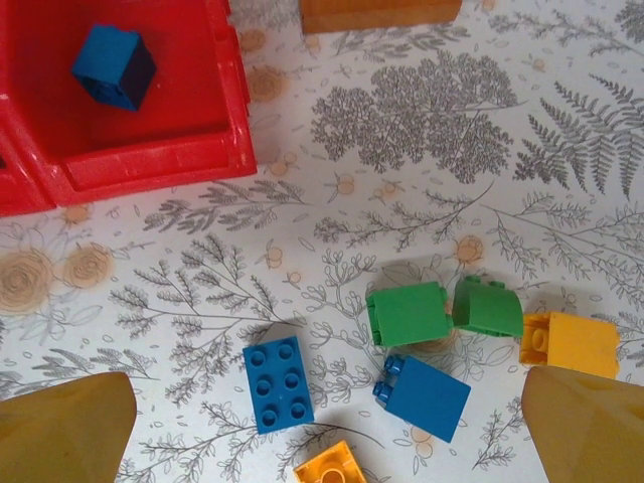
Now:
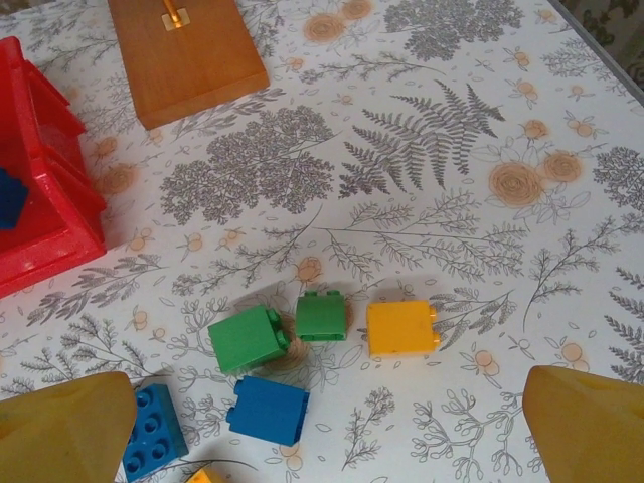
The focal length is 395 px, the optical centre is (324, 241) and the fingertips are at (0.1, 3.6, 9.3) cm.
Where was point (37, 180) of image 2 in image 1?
[220, 69]
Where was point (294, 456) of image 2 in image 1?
[424, 443]
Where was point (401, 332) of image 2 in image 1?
[583, 351]
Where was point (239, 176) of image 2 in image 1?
[406, 121]
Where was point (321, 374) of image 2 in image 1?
[465, 366]
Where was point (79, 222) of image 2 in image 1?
[246, 132]
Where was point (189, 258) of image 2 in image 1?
[337, 201]
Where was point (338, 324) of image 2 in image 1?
[512, 324]
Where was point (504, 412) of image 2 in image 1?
out of view
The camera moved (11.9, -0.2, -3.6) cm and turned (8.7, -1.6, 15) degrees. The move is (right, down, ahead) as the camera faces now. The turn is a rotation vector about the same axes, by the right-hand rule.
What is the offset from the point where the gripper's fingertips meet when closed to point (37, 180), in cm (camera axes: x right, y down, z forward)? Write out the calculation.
Same point in image 1: (220, 69)
Lens distortion: small
Corrected for the turn = (220, 69) rotated by (-8.7, 1.6, -15) degrees = (205, 166)
Shift in x = 205 - 37 = 168 px
Pixels from centre = 205 - 324 = -119 px
Depth = (focal length * move right - pixels from centre * move ahead) / shift = (395 * 11.9 - (-119) * (-3.6)) / 168 = (4700.5 - 428.4) / 168 = 4272.1 / 168 = 25.4 cm
Right of the camera: about -18.8 cm
Down from the camera: about -4.0 cm
Offset = (right, down, depth) - fingertips = (-18.8, -4.0, 25.4) - (0.1, 3.6, 9.3) = (-18.9, -7.6, 16.1) cm
If I closed now, would that point be between the fingertips? no
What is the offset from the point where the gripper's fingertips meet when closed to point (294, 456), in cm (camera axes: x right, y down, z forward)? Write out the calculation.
Same point in image 1: (424, 443)
Lens distortion: small
Corrected for the turn = (424, 443) rotated by (-8.7, 1.6, -15) degrees = (508, 488)
Shift in x = 508 - 294 = 214 px
Pixels from centre = 508 - 324 = 184 px
Depth = (focal length * move right - pixels from centre * move ahead) / shift = (395 * 11.9 - 184 * (-3.6)) / 214 = (4700.5 - (-662.4)) / 214 = 5362.9 / 214 = 25.1 cm
Right of the camera: about -2.0 cm
Down from the camera: about 13.9 cm
Offset = (right, down, depth) - fingertips = (-2.0, 13.9, 25.1) - (0.1, 3.6, 9.3) = (-2.1, 10.3, 15.8) cm
If I closed now, would that point be between the fingertips? no
